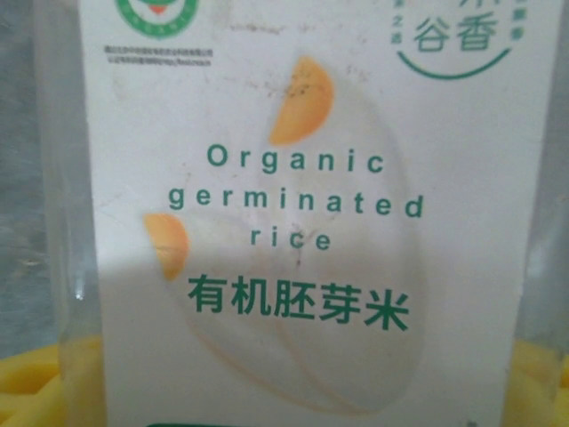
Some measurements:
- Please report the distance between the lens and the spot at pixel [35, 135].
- 23.5 centimetres
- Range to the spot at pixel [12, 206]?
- 23.4 centimetres
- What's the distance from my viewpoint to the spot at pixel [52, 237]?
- 22.1 centimetres
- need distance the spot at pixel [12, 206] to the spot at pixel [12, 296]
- 6.0 centimetres
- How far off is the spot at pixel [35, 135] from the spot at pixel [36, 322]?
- 12.4 centimetres
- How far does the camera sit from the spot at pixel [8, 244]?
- 23.1 centimetres
